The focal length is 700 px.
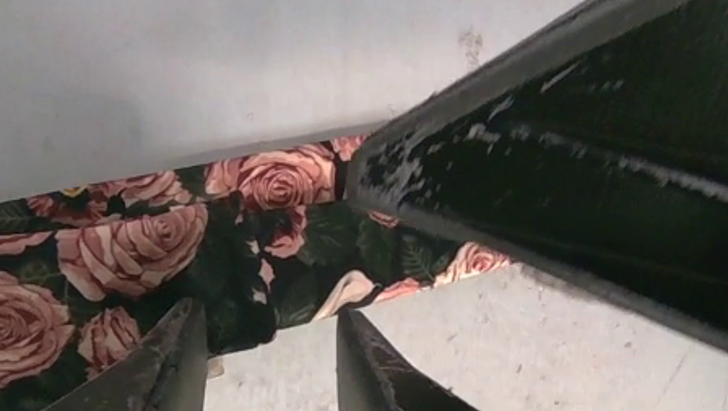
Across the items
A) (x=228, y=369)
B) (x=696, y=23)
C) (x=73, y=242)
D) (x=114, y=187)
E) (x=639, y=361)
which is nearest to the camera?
(x=696, y=23)

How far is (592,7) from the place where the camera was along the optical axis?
121mm

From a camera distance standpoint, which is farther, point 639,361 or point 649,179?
point 639,361

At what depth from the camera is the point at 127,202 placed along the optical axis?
0.558 feet

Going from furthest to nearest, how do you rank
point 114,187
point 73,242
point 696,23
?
point 114,187, point 73,242, point 696,23

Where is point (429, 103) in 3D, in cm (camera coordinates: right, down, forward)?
(1.2, -1.9, 13.5)

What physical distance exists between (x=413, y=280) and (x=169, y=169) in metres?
0.08

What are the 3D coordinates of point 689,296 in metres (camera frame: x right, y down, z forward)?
(0.054, 0.015, 0.122)

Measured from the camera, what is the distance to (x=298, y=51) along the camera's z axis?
201mm

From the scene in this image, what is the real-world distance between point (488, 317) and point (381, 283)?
5.9cm

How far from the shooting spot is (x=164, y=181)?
0.576ft

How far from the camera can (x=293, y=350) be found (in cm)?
20.4

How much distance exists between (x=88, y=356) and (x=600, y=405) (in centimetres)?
21.3

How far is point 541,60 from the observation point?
0.12 m

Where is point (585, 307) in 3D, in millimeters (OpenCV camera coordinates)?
(84, 40, 278)

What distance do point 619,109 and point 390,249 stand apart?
9.8 centimetres

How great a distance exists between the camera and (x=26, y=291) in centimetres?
13.9

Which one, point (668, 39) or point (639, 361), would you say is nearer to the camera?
point (668, 39)

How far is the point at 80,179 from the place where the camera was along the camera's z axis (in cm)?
16.6

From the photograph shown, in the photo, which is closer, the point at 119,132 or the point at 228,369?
the point at 119,132

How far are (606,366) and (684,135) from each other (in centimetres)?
19.0

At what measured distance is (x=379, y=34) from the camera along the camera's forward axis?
0.710ft

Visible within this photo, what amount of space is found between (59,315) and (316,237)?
0.243 feet
